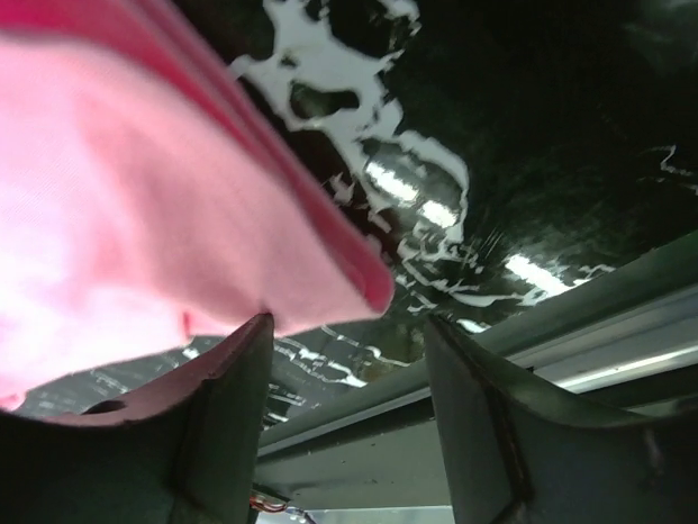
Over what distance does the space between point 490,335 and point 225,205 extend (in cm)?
11.1

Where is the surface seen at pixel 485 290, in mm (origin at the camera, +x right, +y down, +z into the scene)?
(43, 9, 138)

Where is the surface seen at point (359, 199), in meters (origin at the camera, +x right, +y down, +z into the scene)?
(0.003, -0.017, 0.122)

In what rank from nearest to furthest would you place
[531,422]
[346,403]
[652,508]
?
1. [652,508]
2. [531,422]
3. [346,403]

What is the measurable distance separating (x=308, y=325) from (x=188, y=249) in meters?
0.048

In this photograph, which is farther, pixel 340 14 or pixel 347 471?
pixel 347 471

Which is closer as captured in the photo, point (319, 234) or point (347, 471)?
point (319, 234)

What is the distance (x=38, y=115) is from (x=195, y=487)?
3.83 inches

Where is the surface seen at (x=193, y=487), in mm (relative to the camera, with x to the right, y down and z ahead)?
(-27, 39, 75)

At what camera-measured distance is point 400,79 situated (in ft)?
0.301

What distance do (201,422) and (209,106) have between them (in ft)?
0.223

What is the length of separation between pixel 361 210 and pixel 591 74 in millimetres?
64

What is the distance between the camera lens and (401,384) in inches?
8.88

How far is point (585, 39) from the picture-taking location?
0.077 m

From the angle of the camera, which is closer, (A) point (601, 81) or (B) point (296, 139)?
(A) point (601, 81)

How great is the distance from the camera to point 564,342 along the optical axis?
0.168 m

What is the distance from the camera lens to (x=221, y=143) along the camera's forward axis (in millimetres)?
106

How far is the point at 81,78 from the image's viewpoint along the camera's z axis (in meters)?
0.099

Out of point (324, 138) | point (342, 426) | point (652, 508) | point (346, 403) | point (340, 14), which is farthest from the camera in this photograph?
point (342, 426)

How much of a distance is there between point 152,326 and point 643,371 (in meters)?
0.187

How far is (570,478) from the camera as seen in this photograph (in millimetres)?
54

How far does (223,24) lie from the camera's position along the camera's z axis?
0.303 feet

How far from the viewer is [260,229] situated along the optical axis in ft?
0.413
